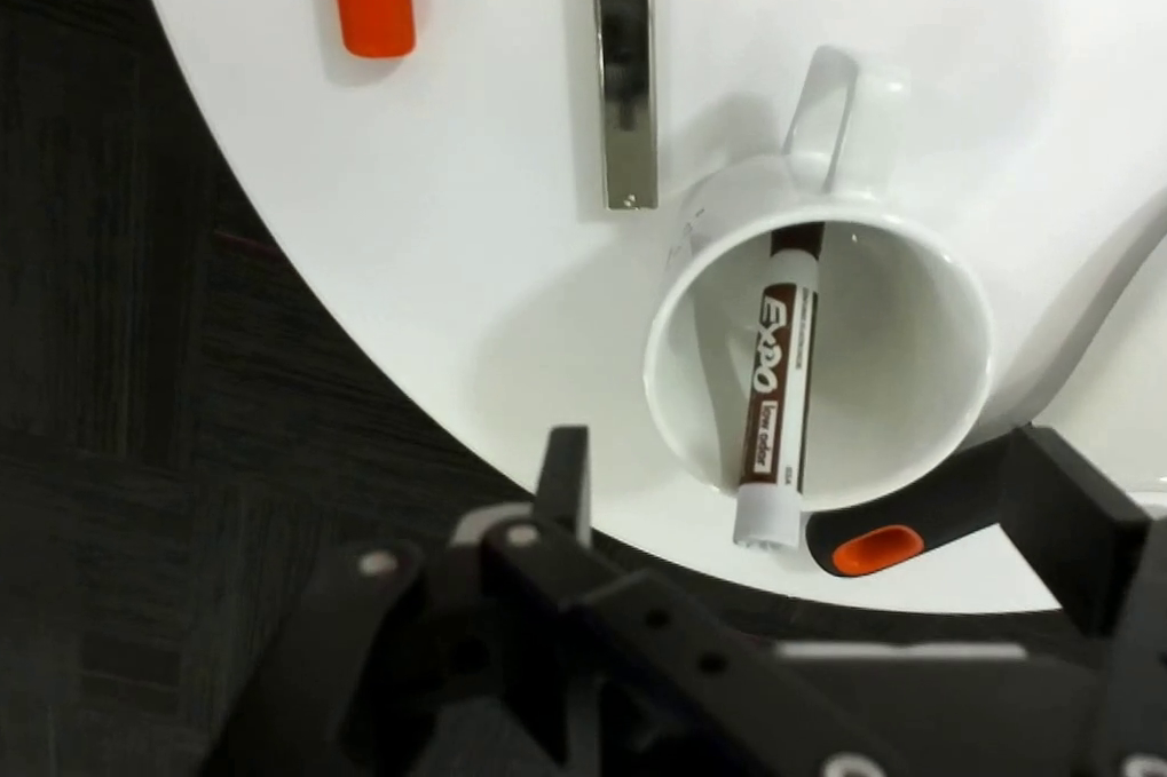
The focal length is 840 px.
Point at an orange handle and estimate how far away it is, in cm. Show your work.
Pixel: (372, 5)
Edges: (337, 8), (413, 1)
Size in pixels = sqrt((413 - 337)^2 + (8 - 1)^2) = 76 px
True size ≈ 2.2 cm
Depth = focal length * true size / size in pixels = 840 * 2.2 / 76 = 24.3 cm
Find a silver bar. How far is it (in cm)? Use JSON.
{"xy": [629, 89], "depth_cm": 25.6}
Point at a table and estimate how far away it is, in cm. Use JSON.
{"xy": [472, 125], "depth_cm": 27.7}
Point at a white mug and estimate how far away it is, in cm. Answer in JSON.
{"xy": [906, 353], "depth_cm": 26.3}
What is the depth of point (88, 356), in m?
1.161
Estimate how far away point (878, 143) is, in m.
0.202
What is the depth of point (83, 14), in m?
0.942
